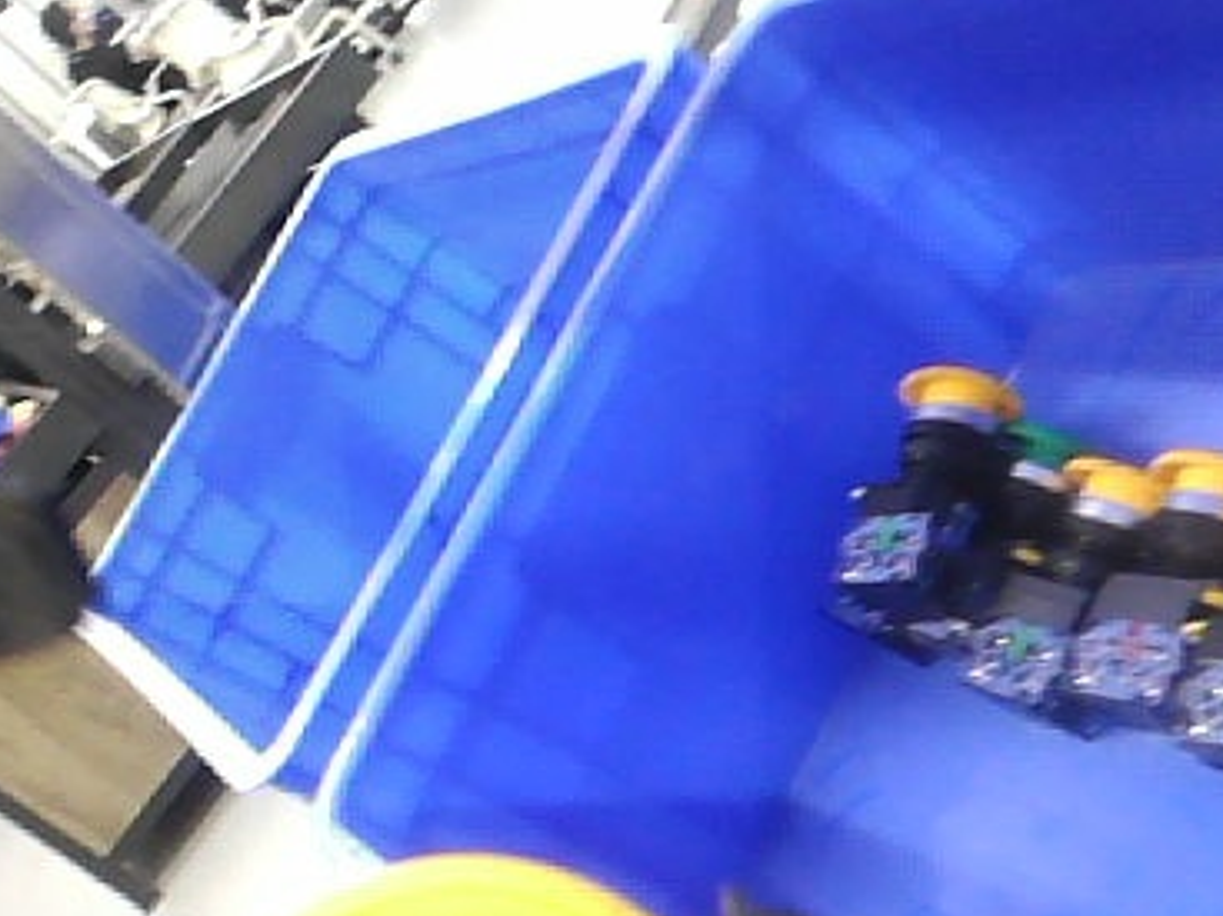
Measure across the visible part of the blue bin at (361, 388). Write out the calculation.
Real span ≈ 31.8 cm
Edge pixels: (183, 720), (517, 105)
Span in pixels = sqrt((517 - 183)^2 + (720 - 105)^2) = 700 px
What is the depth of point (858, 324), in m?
0.574
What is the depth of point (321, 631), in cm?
99.1
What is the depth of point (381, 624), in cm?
58.5
